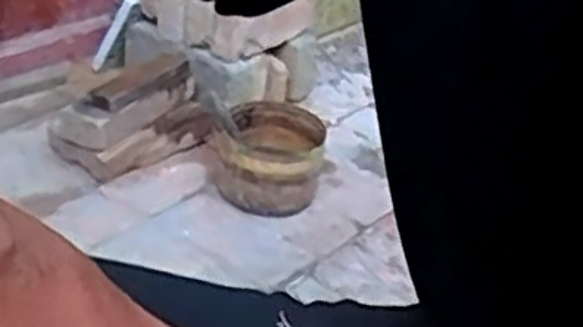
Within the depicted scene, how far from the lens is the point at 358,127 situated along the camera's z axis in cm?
166.3

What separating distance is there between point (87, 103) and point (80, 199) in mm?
148

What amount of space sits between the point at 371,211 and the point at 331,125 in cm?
29.3

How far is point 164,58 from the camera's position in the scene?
1574 millimetres

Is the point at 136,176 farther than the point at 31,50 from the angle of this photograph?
No

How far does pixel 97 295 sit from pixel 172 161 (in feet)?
4.240

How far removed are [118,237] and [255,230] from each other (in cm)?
20.8

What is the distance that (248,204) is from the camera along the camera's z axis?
4.522 ft

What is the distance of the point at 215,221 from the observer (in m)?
1.346

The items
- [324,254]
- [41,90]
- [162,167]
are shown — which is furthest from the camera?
[41,90]

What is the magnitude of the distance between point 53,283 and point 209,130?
1.377 meters

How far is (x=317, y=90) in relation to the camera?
6.039 ft

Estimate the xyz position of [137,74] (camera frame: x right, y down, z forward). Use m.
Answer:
(-0.250, -0.145, 1.493)

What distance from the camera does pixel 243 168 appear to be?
1.350m

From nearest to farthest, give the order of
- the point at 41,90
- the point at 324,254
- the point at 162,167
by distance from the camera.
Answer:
the point at 324,254, the point at 162,167, the point at 41,90

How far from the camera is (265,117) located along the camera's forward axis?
1456 millimetres

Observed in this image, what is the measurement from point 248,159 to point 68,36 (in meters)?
0.639

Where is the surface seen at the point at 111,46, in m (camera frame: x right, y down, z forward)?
(-0.336, -0.218, 1.713)

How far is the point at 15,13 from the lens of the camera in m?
1.673

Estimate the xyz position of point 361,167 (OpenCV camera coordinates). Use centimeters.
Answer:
(11.9, 0.6, 158.5)

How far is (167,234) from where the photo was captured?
50.53 inches

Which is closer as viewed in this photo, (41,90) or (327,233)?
(327,233)

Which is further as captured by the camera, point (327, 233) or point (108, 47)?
point (108, 47)
